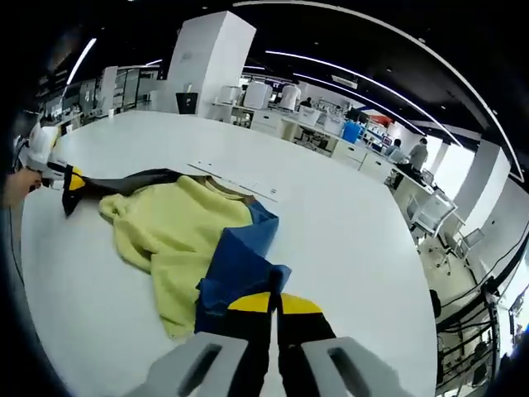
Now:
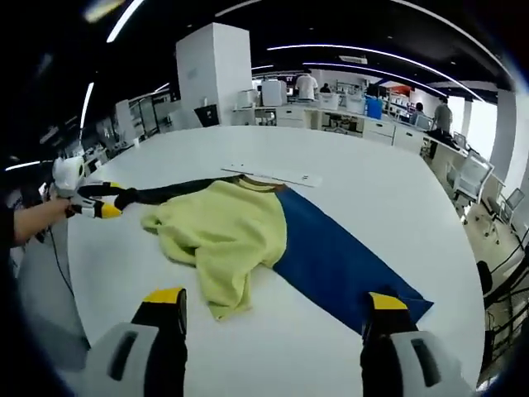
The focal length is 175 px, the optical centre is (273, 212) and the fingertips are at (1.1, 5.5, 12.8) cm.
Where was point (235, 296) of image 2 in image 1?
[190, 316]
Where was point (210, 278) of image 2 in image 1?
[165, 290]
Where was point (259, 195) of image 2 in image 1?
[228, 203]
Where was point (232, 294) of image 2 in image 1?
[188, 312]
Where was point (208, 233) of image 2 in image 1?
[168, 238]
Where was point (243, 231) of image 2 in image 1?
[205, 242]
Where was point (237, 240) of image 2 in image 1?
[198, 252]
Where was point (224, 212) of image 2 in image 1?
[187, 216]
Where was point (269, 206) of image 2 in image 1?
[237, 218]
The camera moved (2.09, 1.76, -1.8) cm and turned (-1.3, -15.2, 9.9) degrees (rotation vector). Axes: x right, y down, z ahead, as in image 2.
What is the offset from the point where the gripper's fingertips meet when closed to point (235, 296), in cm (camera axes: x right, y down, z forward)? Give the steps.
Same point in image 1: (190, 316)
Lens distortion: too large to triangulate
Depth ≈ 19.0 cm
Right of the camera ≈ -4.6 cm
Down from the camera ≈ 10.2 cm
From the fingertips = (right, down, depth) - fingertips = (-4.6, 10.2, 19.0) - (1.1, 5.5, 12.8) = (-5.7, 4.7, 6.2) cm
Between the fingers? no
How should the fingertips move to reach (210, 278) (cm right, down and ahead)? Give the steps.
Same point in image 1: (165, 290)
Lens distortion: too large to triangulate
Depth ≈ 20.8 cm
Right of the camera ≈ -8.3 cm
Down from the camera ≈ 8.7 cm
From the fingertips = (right, down, depth) - fingertips = (-8.3, 8.7, 20.8) - (1.1, 5.5, 12.8) = (-9.4, 3.2, 8.0) cm
Between the fingers? no
